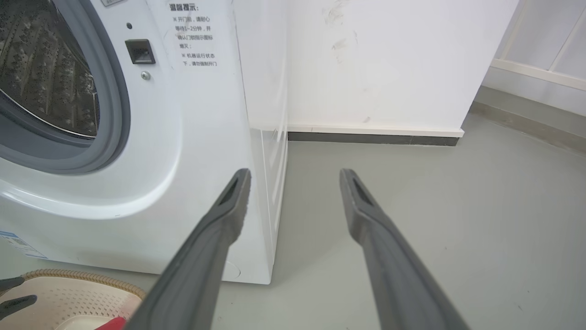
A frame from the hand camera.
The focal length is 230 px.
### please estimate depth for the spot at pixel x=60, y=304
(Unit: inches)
16.1 inches

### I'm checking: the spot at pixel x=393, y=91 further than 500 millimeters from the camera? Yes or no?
yes

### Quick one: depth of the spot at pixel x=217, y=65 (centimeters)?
19.8 centimeters

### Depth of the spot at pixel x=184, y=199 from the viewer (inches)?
12.5 inches

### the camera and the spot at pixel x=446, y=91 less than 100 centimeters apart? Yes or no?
yes

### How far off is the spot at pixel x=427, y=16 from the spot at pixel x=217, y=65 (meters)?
0.749 meters

